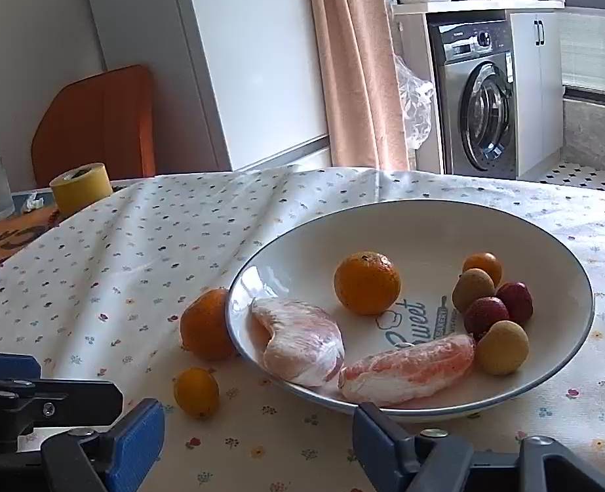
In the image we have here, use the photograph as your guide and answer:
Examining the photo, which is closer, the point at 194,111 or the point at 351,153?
the point at 194,111

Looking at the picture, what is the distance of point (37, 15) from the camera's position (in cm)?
115.9

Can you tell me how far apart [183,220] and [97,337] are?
0.662ft

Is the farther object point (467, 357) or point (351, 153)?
point (351, 153)

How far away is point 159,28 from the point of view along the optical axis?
41.69 inches

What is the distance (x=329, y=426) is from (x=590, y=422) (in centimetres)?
13.1

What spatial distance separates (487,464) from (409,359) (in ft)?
0.452

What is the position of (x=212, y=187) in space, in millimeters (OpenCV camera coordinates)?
(-108, -72, 582)

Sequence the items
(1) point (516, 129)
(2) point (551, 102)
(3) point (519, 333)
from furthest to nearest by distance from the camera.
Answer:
(2) point (551, 102) → (1) point (516, 129) → (3) point (519, 333)

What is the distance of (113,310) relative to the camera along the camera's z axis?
348 millimetres

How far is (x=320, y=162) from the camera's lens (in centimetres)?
129.9

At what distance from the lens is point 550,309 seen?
0.807ft

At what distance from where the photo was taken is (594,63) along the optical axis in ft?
7.361

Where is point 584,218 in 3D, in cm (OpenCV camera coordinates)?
(24.7, -2.9, 37.7)

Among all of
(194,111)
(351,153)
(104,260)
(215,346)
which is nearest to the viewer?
(215,346)

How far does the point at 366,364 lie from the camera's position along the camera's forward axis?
225mm

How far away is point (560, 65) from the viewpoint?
2.279 m

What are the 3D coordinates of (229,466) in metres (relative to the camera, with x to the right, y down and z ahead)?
(-0.033, 0.103, 0.212)

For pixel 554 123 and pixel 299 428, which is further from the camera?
pixel 554 123

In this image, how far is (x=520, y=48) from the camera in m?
1.916

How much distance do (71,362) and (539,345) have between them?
11.08 inches

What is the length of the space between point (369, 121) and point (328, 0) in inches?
13.47

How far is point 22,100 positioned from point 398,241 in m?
1.292
